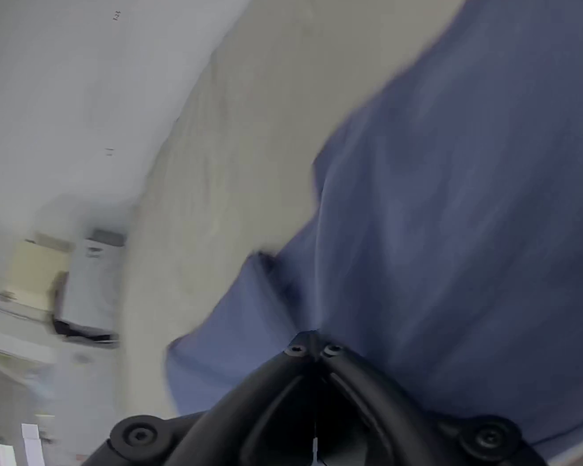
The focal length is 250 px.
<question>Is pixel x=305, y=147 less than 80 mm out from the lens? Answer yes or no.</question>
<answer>No</answer>
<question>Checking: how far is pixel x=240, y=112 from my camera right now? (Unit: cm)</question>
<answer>27.3</answer>
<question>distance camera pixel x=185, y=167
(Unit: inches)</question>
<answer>16.0</answer>
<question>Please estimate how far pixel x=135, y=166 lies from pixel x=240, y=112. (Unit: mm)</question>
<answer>1138</answer>
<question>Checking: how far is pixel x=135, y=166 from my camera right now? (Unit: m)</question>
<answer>1.113</answer>
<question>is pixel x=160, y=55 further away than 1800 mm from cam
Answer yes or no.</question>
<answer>No</answer>
